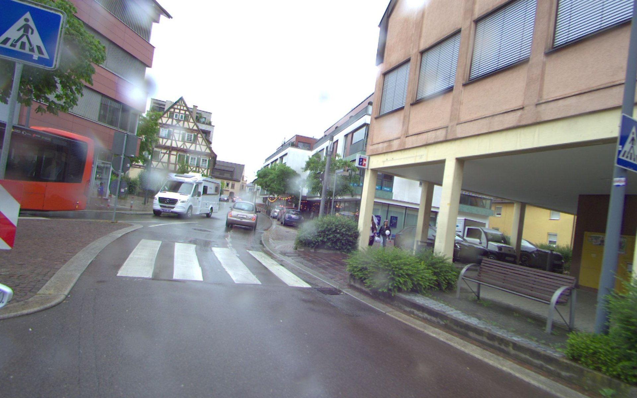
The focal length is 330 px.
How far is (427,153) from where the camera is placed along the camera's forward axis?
359 inches

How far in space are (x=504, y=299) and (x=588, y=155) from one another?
3.23m

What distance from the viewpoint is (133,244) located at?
27.2 feet

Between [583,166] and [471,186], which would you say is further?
[471,186]

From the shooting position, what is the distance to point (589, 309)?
23.3 feet

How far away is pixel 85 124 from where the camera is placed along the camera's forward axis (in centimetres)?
1768

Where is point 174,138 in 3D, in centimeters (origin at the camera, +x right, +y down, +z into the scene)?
(-1944, -890, 4376)

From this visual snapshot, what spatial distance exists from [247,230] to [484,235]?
38.2ft

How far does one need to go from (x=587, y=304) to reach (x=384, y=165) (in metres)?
6.32

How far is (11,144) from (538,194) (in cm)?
1941

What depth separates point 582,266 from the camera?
10506 millimetres

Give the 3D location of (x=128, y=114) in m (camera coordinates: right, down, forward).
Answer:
(-12.15, -5.71, 20.75)

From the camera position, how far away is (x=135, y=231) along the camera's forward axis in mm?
10639

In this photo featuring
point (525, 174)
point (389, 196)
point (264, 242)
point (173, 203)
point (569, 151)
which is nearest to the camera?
point (569, 151)

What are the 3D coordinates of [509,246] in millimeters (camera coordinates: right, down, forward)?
(8046, 1590, 13881)

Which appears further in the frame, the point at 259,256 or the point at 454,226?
the point at 259,256

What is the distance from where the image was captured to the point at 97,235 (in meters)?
8.61

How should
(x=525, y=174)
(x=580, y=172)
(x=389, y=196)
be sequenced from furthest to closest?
(x=389, y=196) > (x=525, y=174) > (x=580, y=172)

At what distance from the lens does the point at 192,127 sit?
44148mm

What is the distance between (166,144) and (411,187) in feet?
107

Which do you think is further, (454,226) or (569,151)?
(454,226)

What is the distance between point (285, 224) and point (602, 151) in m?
22.5

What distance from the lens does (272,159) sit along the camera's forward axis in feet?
195
